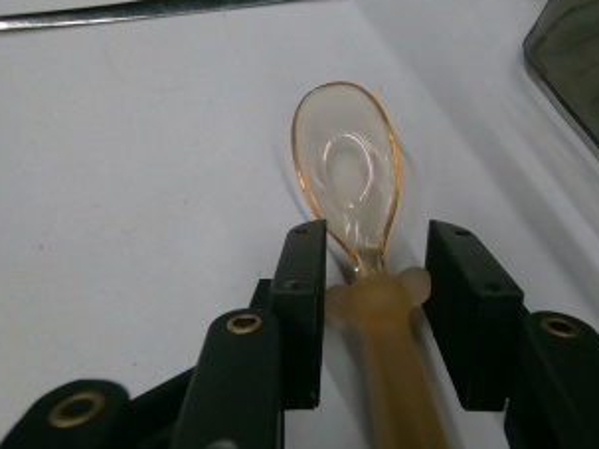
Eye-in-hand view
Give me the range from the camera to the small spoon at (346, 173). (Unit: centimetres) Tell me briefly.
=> The camera is separated from the small spoon at (346, 173) by 10.1 cm.
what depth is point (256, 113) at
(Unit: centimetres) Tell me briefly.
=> Point (256, 113) lies at roughly 12.9 cm from the camera.
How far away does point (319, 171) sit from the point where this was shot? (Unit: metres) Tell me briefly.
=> Measured from the camera, point (319, 171) is 0.107 m away.
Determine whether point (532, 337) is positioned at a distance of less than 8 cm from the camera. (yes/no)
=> Yes
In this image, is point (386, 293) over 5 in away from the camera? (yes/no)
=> No
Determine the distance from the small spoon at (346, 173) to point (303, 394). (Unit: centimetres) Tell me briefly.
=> Taking depth into account, the small spoon at (346, 173) and point (303, 394) are 5.0 cm apart.
